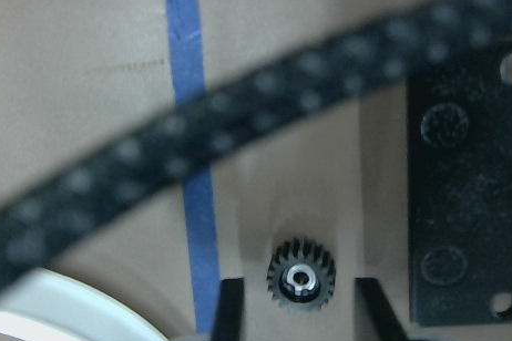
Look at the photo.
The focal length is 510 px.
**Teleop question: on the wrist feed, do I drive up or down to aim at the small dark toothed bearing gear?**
Up.

